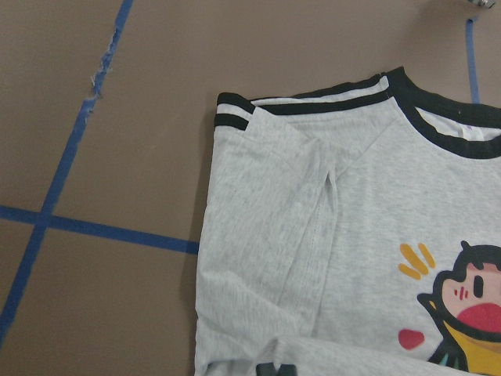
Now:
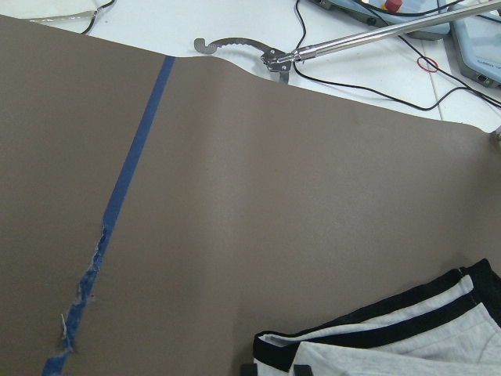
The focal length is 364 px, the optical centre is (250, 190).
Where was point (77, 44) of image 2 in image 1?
out of view
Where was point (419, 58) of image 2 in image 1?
out of view
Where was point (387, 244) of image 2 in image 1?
[329, 55]
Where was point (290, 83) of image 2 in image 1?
out of view
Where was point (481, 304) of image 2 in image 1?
[392, 97]
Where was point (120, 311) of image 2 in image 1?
[129, 78]
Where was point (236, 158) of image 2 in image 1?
out of view
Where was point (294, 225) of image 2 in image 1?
[257, 36]
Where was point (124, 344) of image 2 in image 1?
[132, 96]
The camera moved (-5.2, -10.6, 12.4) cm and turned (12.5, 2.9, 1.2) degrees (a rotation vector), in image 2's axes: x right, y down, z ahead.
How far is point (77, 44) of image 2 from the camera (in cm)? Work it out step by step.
Same point in image 1: out of view, so can't triangulate
Estimated depth: about 35.9 cm
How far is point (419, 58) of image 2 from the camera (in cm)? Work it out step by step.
Same point in image 1: out of view, so can't triangulate
Estimated depth: about 67.0 cm
